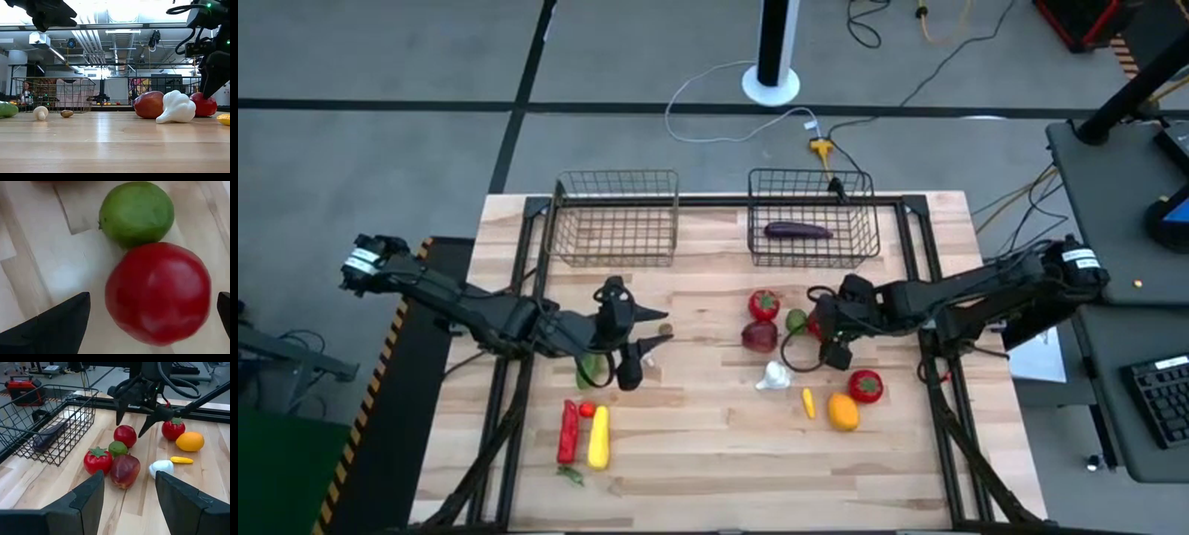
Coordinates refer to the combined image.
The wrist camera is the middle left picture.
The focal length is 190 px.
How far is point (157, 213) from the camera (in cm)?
12.3
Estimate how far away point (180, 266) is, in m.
0.10
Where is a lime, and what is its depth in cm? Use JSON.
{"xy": [136, 213], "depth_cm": 12.0}
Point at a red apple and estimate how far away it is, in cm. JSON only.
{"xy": [158, 292], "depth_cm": 9.9}
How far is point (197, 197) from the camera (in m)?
0.17
